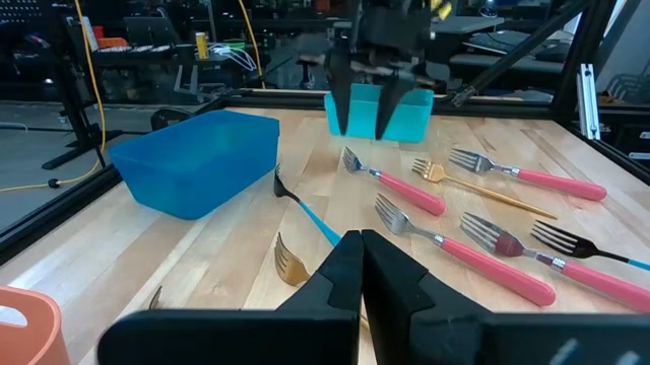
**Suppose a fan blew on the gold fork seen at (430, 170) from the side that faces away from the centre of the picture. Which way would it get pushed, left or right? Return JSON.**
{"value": "left"}

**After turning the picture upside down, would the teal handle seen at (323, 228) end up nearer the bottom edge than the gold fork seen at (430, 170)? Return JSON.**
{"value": "no"}

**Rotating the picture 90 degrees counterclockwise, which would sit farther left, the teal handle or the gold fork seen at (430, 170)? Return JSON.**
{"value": "the gold fork"}

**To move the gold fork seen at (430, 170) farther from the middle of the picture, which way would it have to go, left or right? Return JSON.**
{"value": "right"}

